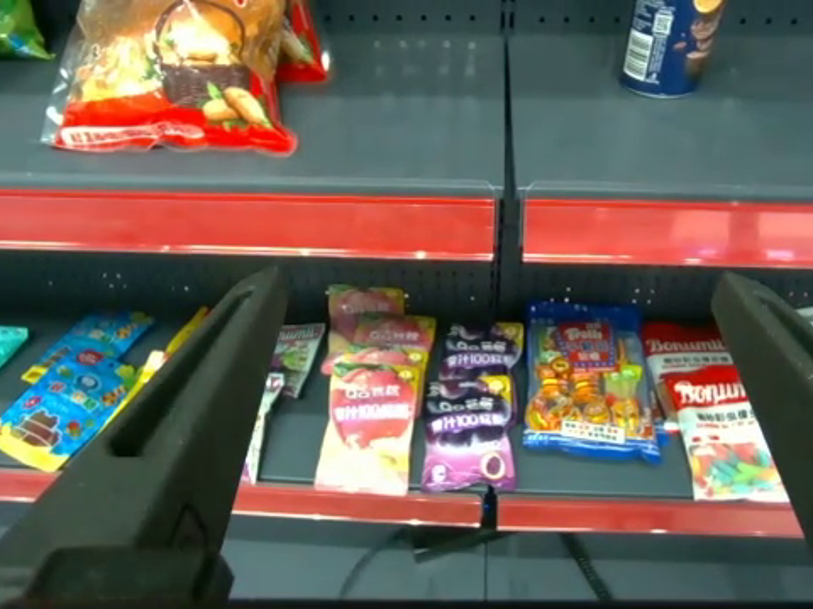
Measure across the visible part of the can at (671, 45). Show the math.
Real span ≈ 6.4 cm
Edges: (628, 35), (709, 54)
Span in the image = √((709 - 628)² + (54 - 35)²) = 83 px
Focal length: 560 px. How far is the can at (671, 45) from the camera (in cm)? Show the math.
Distance from the camera = focal length × real span / span in the image = 560 × 6.4 / 83 = 43.2 cm
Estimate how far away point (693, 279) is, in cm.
77.5
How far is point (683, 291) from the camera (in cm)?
79.1
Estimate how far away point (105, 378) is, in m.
0.775
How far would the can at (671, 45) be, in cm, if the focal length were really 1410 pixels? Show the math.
Distance from the camera = focal length × real span / span in the image = 1410 × 6.4 / 83 = 108.7 cm
